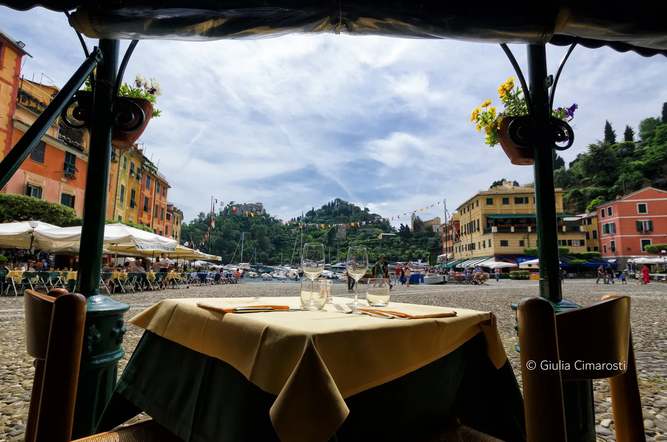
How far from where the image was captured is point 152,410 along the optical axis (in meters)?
1.63

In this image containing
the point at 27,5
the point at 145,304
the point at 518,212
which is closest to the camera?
the point at 27,5

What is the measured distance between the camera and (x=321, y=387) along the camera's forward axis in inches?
36.0

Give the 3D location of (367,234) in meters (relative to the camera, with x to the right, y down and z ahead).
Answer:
(4.23, 1.76, 45.68)

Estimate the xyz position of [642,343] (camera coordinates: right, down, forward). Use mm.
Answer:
(4479, 1772, 5283)

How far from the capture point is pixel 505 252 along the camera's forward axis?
46.3m

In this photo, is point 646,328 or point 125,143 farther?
point 646,328

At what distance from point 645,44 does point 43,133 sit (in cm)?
286

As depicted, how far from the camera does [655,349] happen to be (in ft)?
16.1

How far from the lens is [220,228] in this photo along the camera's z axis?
70.5 m

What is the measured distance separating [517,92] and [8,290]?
1441cm

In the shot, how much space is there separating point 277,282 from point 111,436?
35282mm

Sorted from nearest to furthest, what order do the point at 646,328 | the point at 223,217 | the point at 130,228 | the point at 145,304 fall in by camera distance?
1. the point at 646,328
2. the point at 145,304
3. the point at 130,228
4. the point at 223,217

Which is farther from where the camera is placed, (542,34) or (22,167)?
(22,167)

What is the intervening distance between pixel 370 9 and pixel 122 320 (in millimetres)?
2009

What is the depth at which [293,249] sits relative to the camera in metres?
52.6

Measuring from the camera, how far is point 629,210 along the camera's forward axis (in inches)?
1699

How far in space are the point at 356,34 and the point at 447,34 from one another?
16.0 inches

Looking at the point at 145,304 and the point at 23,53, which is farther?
the point at 23,53

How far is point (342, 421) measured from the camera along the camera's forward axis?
0.89m

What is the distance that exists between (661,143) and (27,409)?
3007 inches

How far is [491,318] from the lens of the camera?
1.57 meters

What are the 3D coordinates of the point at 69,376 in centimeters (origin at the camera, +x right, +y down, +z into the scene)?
(-62, 37, 87)
